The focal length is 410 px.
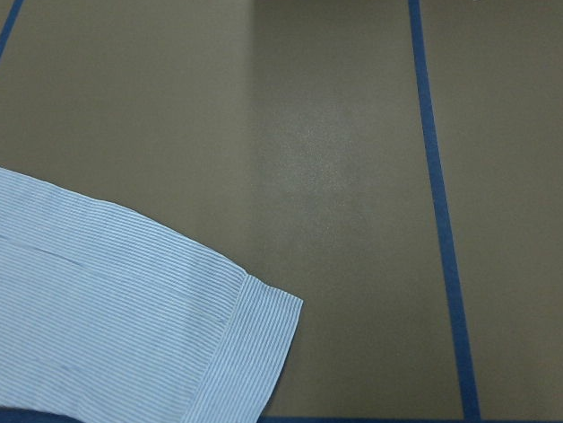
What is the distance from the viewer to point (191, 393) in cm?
26.0

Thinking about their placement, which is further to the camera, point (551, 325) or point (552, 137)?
point (552, 137)

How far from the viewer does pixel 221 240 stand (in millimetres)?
306

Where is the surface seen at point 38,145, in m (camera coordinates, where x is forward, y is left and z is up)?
(0.352, 0.207, 0.056)

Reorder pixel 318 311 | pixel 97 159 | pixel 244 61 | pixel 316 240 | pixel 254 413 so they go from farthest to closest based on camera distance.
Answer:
pixel 244 61, pixel 97 159, pixel 316 240, pixel 318 311, pixel 254 413

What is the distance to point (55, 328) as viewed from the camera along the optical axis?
0.938 ft

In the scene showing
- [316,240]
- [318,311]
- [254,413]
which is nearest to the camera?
[254,413]

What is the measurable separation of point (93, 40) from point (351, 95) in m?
0.25

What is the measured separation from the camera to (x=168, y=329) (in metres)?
0.28

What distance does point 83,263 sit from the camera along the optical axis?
0.30m

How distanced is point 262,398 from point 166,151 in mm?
203

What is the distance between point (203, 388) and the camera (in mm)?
261

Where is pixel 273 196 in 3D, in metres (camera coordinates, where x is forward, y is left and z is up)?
(0.317, 0.006, 0.012)

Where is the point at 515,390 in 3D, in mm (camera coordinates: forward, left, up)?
(252, -142, -109)

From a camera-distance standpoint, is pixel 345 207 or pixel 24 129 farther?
pixel 24 129

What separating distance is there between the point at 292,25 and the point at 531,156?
0.23 metres

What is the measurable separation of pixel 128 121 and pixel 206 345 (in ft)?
0.66

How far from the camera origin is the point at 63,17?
41.4cm

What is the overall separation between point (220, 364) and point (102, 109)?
241 millimetres

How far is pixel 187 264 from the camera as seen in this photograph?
0.30m

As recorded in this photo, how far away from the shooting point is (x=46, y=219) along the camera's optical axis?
1.057 feet

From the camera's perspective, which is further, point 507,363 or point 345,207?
point 345,207
